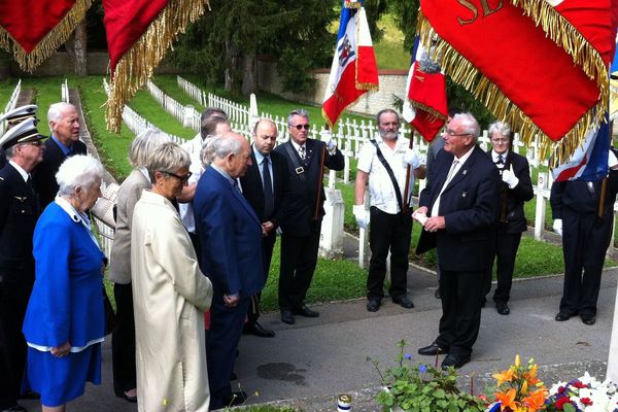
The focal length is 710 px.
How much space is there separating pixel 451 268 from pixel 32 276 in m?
3.11

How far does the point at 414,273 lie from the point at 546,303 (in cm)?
167

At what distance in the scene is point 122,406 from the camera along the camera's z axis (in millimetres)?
5051

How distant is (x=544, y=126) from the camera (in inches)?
185

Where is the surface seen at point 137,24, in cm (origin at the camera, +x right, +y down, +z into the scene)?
(-98, -104, 409)

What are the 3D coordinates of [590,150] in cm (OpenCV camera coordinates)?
(205, -40, 520)

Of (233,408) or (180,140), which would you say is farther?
(180,140)

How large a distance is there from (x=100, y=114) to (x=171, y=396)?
2545cm

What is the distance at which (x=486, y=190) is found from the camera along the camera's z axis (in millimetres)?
5504

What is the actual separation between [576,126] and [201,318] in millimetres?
2691

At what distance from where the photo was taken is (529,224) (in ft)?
36.9

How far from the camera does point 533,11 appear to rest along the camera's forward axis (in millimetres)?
4457

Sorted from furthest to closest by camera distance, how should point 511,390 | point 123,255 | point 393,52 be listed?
1. point 393,52
2. point 123,255
3. point 511,390

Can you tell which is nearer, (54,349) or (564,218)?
(54,349)

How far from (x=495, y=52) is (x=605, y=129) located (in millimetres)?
1052

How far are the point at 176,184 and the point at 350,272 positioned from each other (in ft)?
14.3

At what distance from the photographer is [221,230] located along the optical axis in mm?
4668

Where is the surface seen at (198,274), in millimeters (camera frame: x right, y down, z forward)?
(-642, 397, 4137)

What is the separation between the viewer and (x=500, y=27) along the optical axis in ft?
15.4

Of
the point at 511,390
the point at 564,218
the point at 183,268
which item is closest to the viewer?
the point at 511,390

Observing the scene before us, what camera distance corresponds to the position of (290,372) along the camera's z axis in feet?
18.7

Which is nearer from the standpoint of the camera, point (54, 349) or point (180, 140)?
point (54, 349)

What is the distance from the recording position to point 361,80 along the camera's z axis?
721 centimetres
